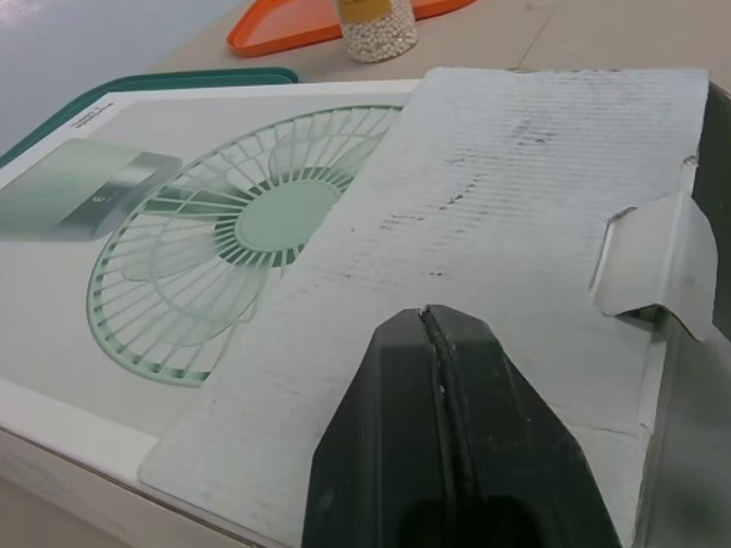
**I want to know how far pixel (366, 125) is from the camera. A rough figure will do.**
about 181 mm

**I want to know how far pixel (573, 203) is from the camera. A rough figure will do.**
about 126 mm

**I want to know how far pixel (268, 227) is from the camera. A rough figure will do.**
about 154 mm

**I want to know how far pixel (193, 266) is from the camera. A rough figure will do.**
about 151 mm

